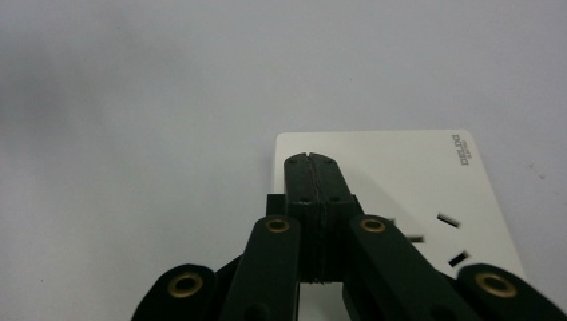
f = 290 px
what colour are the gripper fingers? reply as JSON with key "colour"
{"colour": "black"}
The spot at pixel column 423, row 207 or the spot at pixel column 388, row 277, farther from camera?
the spot at pixel column 423, row 207
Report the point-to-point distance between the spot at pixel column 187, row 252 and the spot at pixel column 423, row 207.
10.1 cm
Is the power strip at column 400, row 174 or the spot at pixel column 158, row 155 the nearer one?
the power strip at column 400, row 174
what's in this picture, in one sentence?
A dark gripper is over a flat, pale slotted panel that looks like a power socket block, lying on a plain light grey surface.
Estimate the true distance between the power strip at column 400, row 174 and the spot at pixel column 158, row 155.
12.3 cm
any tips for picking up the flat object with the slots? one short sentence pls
Grip it by its outer edges and keep the fingertips out of the slots.
